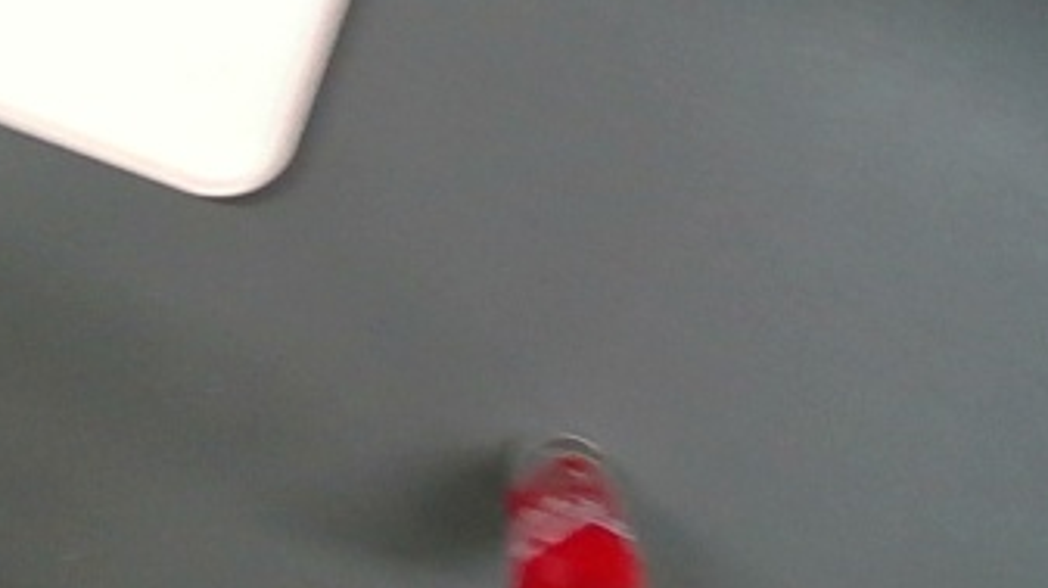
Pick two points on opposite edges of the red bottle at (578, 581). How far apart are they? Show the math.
True size ≈ 5.0 cm
Edges: (511, 581), (642, 581)
Size in pixels = 642 − 511 = 131 px
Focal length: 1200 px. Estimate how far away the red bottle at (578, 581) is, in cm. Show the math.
Distance from the camera = focal length × true size ÷ size in pixels = 1200 × 5.0 ÷ 131 = 45.8 cm
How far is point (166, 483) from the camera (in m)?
0.585
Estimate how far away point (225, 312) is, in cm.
56.9
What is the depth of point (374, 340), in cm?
57.1
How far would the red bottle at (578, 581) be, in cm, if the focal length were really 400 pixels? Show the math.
Distance from the camera = focal length × true size ÷ size in pixels = 400 × 5.0 ÷ 131 = 15.3 cm
